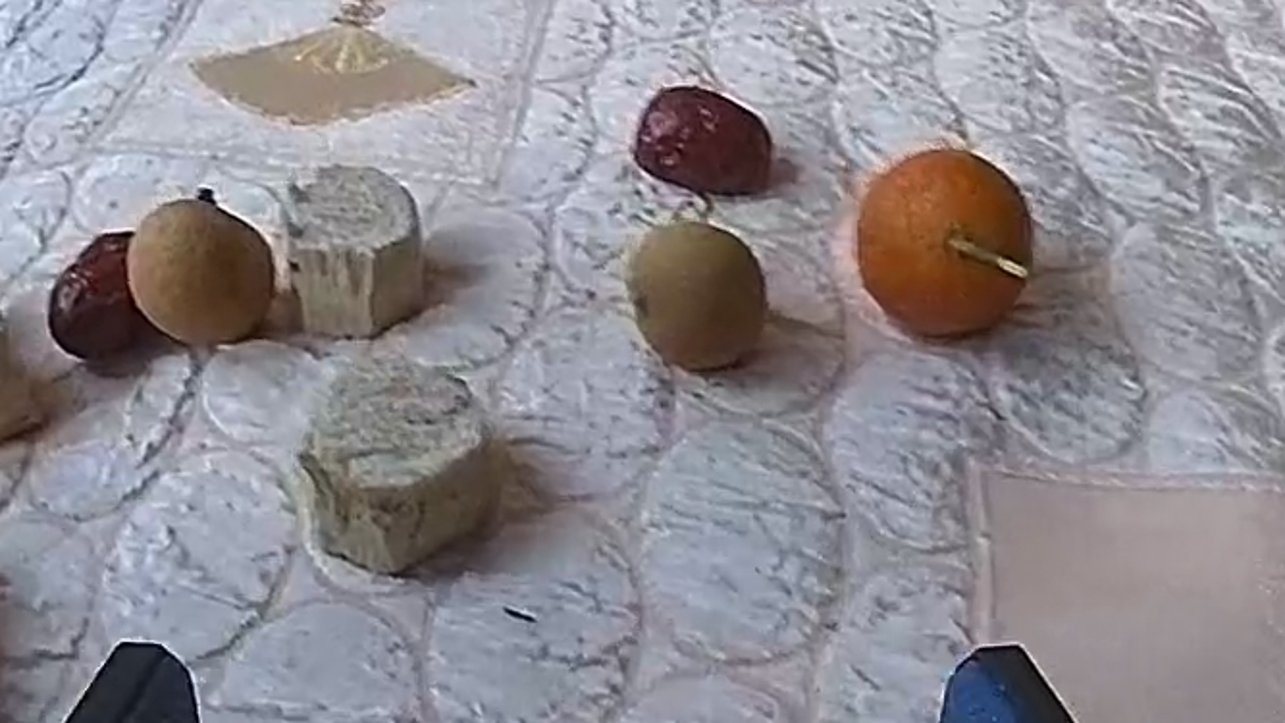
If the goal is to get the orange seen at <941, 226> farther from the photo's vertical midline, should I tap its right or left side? left
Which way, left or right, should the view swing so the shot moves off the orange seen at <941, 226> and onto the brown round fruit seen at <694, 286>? left
